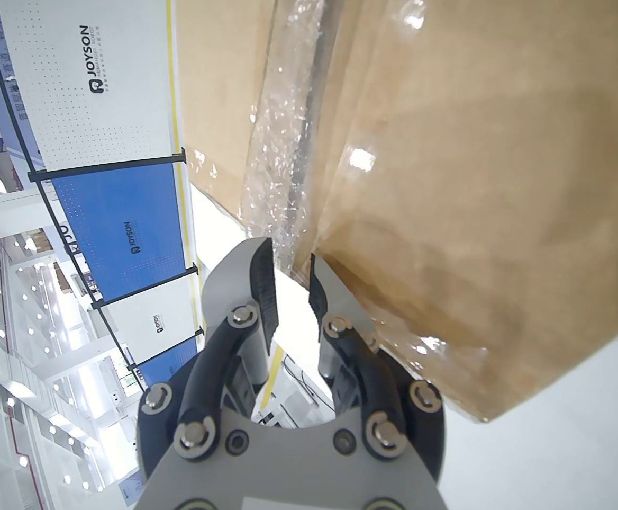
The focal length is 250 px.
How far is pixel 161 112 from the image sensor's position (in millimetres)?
2072

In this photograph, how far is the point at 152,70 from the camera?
1.855 m

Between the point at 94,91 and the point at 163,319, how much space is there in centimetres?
269.6

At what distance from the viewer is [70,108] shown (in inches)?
62.91

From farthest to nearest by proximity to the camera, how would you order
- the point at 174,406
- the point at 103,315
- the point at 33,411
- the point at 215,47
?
the point at 33,411, the point at 103,315, the point at 215,47, the point at 174,406

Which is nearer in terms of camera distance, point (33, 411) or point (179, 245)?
point (179, 245)

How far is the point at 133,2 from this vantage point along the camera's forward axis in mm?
1527

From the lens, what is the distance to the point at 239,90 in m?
0.121

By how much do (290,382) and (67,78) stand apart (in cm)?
289.2

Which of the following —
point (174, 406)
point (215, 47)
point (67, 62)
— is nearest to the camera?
point (174, 406)

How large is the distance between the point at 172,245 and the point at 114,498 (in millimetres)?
5028

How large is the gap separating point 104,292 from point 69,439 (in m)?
4.324

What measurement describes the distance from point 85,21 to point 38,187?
119.0 cm

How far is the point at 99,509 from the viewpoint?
144.97 inches

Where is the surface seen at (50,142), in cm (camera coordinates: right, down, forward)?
(-182.4, -80.1, 161.4)

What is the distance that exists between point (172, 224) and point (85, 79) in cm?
143.2

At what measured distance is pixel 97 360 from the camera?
396.1 cm

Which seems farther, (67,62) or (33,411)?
(33,411)

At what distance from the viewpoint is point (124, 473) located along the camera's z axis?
13.864 feet

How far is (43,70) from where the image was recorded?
4.536ft

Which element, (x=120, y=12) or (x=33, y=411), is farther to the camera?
(x=33, y=411)

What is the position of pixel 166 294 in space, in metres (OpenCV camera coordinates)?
(-1.847, 0.505, 3.170)

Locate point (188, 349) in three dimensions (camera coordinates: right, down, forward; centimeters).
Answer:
(-201.9, 157.8, 408.3)
